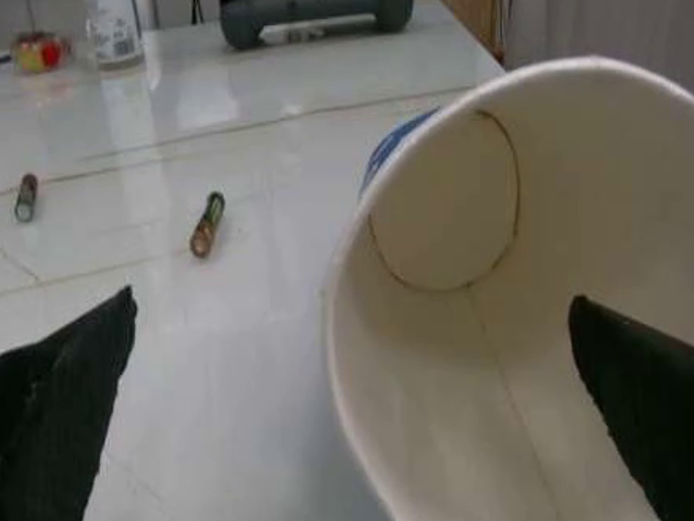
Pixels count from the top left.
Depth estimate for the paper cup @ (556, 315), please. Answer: approx. 17.4 centimetres
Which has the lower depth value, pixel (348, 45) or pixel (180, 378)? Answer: pixel (180, 378)
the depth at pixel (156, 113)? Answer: approx. 43.0 centimetres
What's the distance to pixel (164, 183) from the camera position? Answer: approx. 31.6 centimetres
